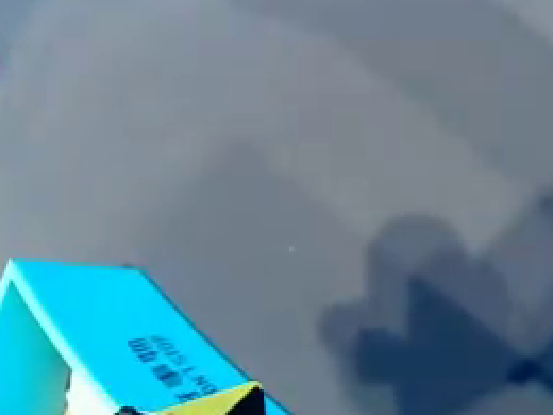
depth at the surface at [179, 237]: 374mm
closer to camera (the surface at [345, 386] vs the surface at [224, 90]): the surface at [345, 386]
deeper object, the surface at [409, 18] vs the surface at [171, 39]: the surface at [171, 39]
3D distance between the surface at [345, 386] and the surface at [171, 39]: 347mm
